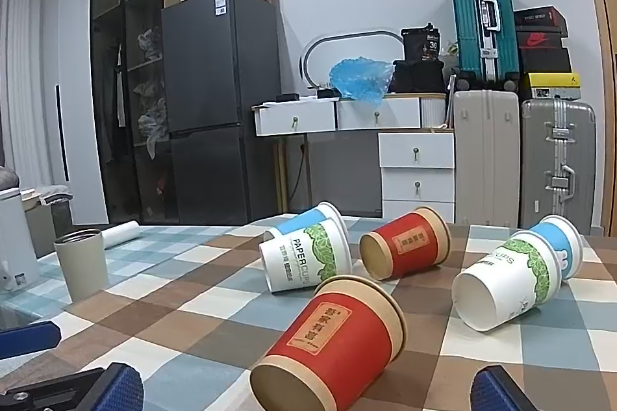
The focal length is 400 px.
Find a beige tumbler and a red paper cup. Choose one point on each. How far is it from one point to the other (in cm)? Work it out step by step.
Beige tumbler: pixel (80, 252), depth ≈ 58.7 cm
Red paper cup: pixel (351, 331), depth ≈ 23.8 cm
Offset in the image plane ≈ 40.6 cm
Depth offset = 58.7 - 23.8 = 34.9 cm
Distance = √(offset in the image plane² + depth offset²) = √(40.6² + 34.9²) = 53.5 cm
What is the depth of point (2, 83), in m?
2.412
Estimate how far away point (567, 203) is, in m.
1.608
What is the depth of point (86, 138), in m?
2.631
